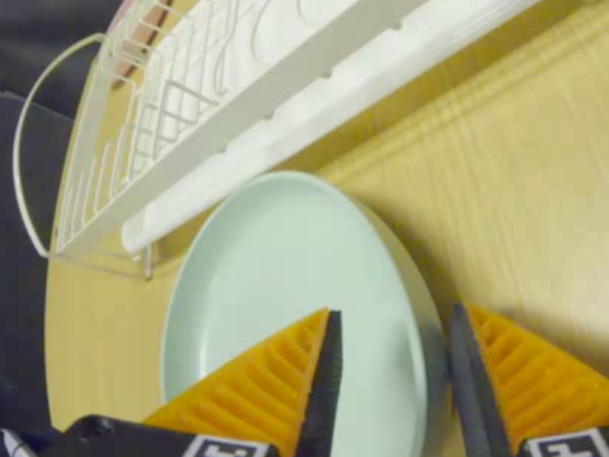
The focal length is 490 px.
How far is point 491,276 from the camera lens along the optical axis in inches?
6.05

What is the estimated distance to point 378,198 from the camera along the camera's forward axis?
0.201m

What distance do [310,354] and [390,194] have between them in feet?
0.313

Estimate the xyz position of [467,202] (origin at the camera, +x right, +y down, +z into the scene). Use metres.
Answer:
(0.058, -0.010, 0.168)

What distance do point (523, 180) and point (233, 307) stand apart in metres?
0.169

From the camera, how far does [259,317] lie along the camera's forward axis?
0.790 feet

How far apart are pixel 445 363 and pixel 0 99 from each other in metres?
1.114

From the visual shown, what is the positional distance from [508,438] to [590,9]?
0.552ft

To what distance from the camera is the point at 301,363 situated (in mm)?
125

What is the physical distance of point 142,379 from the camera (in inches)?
13.85

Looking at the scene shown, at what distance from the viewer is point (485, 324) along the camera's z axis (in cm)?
12.7

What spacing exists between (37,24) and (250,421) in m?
1.045

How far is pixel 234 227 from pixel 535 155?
15.4 cm

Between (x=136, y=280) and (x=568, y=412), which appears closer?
(x=568, y=412)

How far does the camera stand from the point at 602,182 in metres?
0.130

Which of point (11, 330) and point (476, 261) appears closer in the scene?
point (476, 261)

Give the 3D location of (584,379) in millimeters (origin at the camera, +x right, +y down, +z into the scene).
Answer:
(60, 44, 94)

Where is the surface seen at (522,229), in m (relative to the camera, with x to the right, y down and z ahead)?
(0.070, 0.002, 0.149)

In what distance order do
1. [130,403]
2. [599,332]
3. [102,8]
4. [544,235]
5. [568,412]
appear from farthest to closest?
[102,8] → [130,403] → [544,235] → [599,332] → [568,412]

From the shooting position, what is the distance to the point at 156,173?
22.5cm

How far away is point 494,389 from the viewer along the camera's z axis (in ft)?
0.322

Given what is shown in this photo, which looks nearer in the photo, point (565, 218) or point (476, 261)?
point (565, 218)

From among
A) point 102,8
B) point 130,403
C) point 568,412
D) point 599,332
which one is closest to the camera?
point 568,412
